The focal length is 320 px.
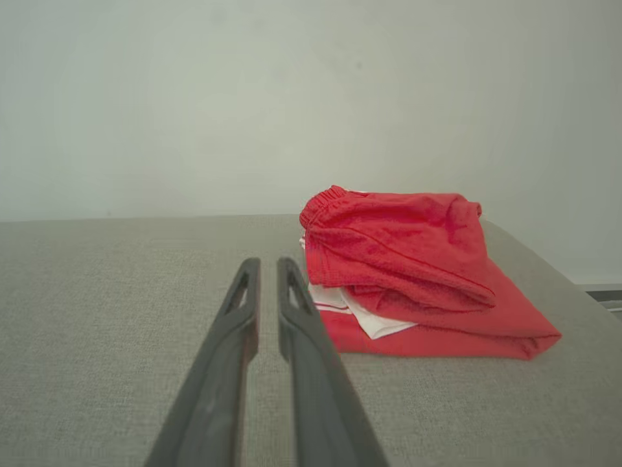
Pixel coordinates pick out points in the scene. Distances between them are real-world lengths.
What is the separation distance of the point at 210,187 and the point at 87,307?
1.196 feet

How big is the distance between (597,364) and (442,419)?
148 millimetres

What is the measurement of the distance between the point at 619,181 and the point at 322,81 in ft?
2.11

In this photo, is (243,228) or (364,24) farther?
(364,24)

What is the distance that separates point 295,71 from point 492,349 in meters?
0.47

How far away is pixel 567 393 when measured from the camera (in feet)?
0.75

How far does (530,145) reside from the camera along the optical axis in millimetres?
625

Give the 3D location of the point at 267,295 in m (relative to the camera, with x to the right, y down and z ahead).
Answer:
(-0.039, 0.056, 0.285)

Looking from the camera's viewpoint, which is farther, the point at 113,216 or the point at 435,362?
the point at 113,216

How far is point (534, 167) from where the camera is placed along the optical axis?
646mm

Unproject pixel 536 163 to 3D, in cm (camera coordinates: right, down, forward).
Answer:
(42.9, -13.4, 64.3)

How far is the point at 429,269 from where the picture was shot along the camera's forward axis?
25.0cm

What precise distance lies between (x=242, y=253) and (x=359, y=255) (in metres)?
0.14

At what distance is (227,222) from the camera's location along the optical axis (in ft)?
1.41

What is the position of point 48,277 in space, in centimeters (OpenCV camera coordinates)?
(-26.4, 4.5, 29.1)

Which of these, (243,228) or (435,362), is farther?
(243,228)

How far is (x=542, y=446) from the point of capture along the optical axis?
0.19 meters

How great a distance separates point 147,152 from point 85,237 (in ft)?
0.76

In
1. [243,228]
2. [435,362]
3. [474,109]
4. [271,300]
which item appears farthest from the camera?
[474,109]

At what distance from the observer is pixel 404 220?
0.905 ft

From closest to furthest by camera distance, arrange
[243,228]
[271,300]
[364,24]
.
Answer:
1. [271,300]
2. [243,228]
3. [364,24]

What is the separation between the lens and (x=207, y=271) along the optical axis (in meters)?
0.31

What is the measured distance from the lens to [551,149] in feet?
2.08
